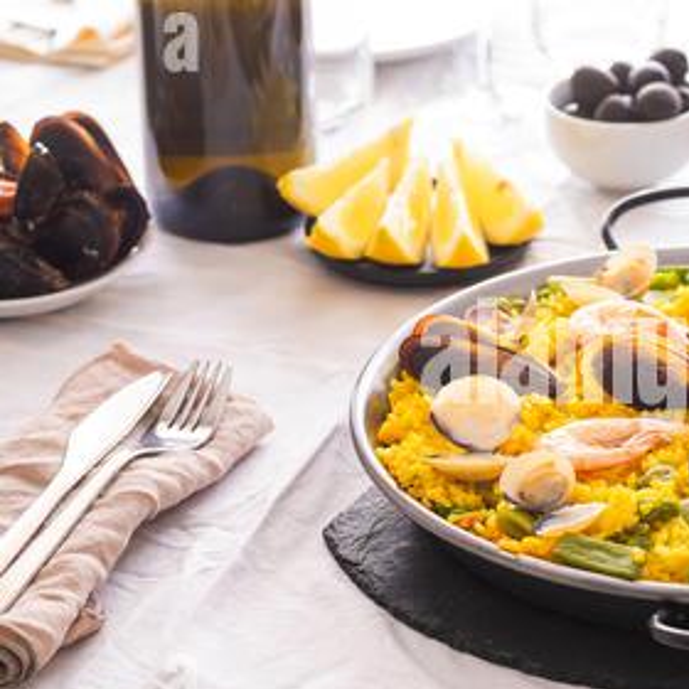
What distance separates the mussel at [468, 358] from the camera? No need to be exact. 41 inches
